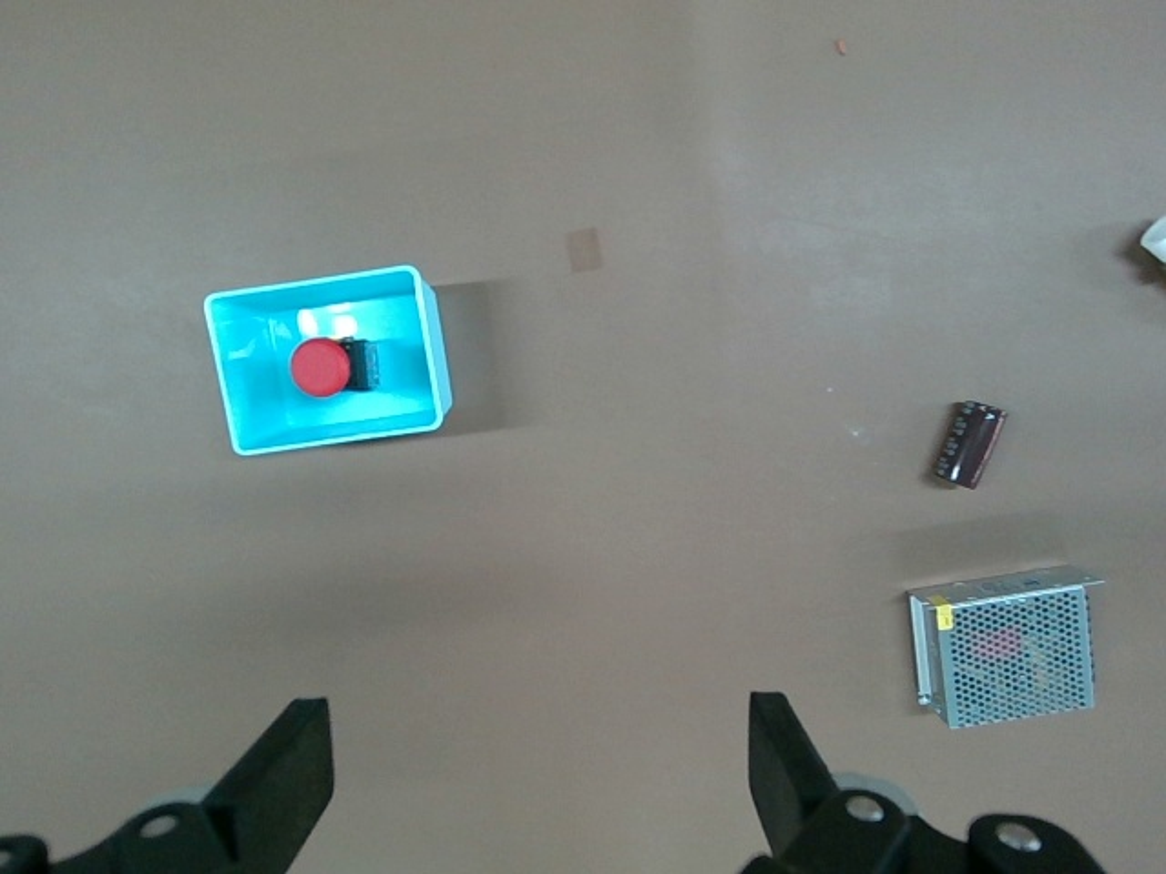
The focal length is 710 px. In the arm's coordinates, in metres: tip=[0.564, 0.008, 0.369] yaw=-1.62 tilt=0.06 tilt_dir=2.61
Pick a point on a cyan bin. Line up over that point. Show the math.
Cyan bin: pixel (434, 354)
Going straight down, the gripper lands at: (590, 453)
Gap right in the image ≈ -0.102 m
Gap up in the image ≈ 0.079 m
Image right, in the arm's axes = (cos(yaw), sin(yaw)) = (cos(-1.62), sin(-1.62)) = (-0.049, -0.999)
Image up, in the arm's axes = (-sin(yaw), cos(yaw)) = (0.999, -0.049)
Move = gap right * image right + gap up * image up = -0.102 * (-0.049, -0.999) + 0.079 * (0.999, -0.049) = (0.084, 0.098) m
New position = tip + move = (0.564, 0.008) + (0.084, 0.098) = (0.648, 0.106) m
Length of the move = sqrt(0.084^2 + 0.098^2) = 0.129 m
Already lined up (within 0.02 m)? 0.129 >= 0.02, so no
